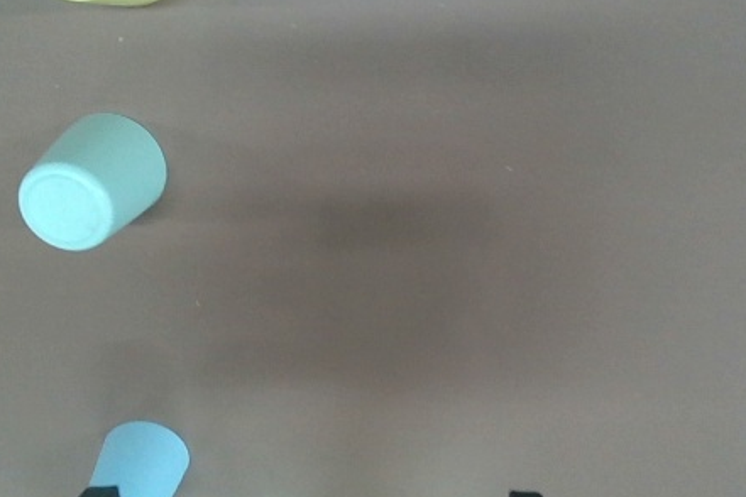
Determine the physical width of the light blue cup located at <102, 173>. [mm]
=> 64 mm
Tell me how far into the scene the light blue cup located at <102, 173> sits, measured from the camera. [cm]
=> 39.1 cm
